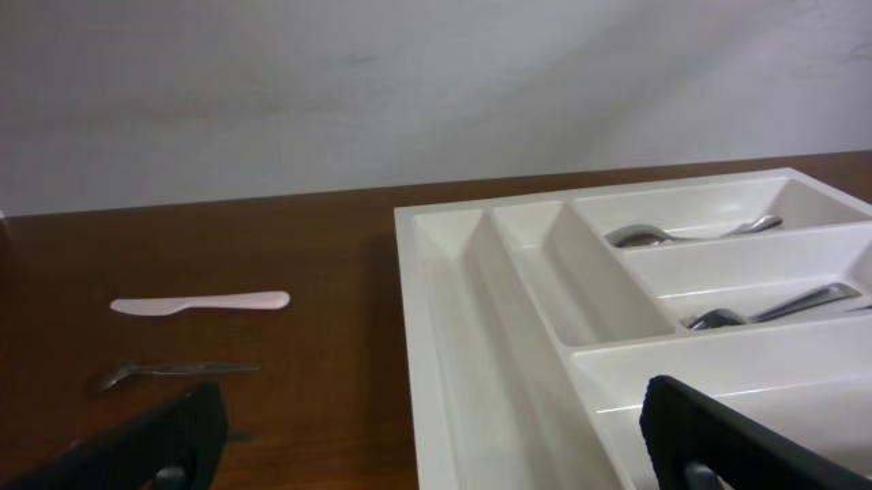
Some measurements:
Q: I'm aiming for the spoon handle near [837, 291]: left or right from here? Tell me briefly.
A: My answer: right.
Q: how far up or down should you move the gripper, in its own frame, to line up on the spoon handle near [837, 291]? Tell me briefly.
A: It's 126 mm down.
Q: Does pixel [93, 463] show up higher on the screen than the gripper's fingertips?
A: No.
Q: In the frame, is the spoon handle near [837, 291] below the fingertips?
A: No.
